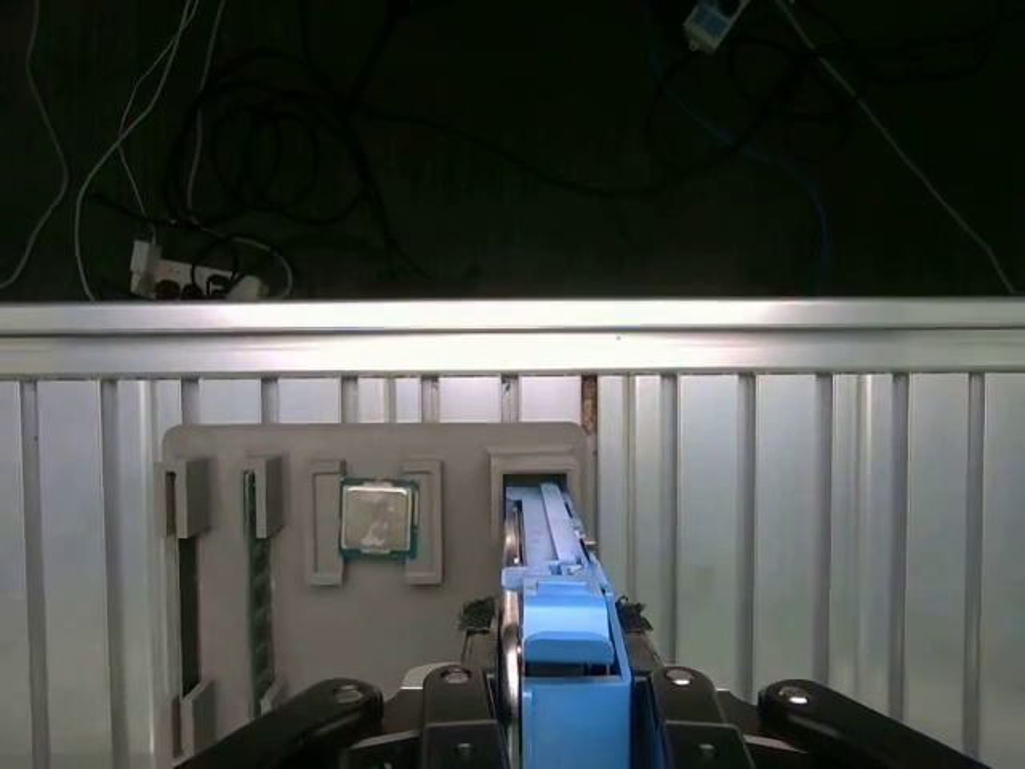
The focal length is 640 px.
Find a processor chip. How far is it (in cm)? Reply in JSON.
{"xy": [378, 508], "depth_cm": 29.5}
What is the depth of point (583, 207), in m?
1.131
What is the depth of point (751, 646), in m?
0.322
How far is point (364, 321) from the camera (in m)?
0.312
